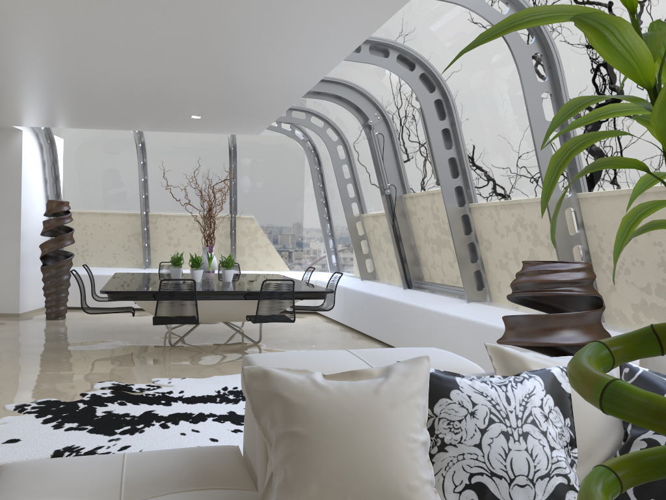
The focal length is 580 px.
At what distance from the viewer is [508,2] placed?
421cm

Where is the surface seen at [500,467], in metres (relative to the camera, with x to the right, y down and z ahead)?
(0.49, 0.63, 1.68)

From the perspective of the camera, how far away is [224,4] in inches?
154

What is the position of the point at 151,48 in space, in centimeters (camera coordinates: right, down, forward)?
(-153, -170, 486)

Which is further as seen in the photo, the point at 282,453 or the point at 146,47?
the point at 146,47

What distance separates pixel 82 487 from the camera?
1.92 m

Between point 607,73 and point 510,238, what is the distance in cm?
182

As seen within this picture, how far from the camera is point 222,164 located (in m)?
10.1

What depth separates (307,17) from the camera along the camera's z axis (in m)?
4.09

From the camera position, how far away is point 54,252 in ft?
29.7

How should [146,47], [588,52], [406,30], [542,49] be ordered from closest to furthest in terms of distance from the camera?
[588,52] → [542,49] → [146,47] → [406,30]

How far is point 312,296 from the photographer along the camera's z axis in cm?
650

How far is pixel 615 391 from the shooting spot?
0.31m

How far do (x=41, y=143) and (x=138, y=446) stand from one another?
7.65 metres

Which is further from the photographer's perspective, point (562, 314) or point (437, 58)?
point (437, 58)

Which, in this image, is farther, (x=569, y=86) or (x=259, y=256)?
(x=259, y=256)

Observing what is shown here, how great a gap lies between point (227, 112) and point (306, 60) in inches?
95.7

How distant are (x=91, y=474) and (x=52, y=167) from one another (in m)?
9.12

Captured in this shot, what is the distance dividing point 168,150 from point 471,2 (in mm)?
7010

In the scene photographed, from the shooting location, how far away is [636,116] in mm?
436

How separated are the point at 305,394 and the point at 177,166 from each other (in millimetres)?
8992

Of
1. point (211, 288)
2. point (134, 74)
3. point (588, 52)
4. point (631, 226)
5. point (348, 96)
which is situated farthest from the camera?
point (348, 96)

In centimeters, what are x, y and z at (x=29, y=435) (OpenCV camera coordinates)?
(-196, 120, 373)
